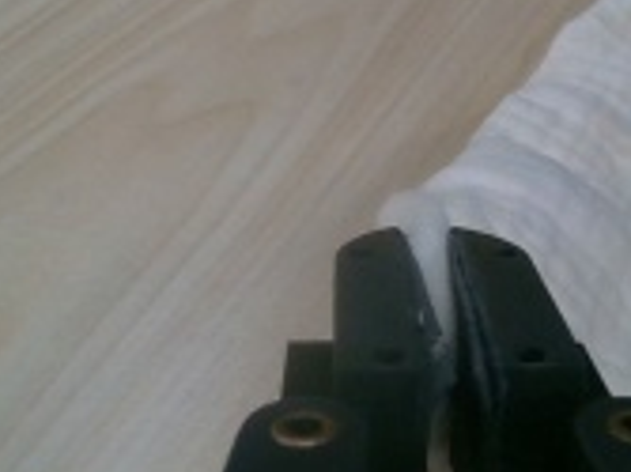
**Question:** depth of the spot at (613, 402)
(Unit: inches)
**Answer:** Depth: 2.9 inches.

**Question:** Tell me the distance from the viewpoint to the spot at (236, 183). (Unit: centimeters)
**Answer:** That's 18.8 centimeters.

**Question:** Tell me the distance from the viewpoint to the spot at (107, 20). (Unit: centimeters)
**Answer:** Looks like 20.8 centimeters.

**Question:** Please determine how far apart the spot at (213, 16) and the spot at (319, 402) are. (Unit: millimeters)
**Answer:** approx 159 millimeters

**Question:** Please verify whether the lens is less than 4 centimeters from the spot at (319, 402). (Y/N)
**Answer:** N

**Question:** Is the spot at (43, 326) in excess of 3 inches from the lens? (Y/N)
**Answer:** Y

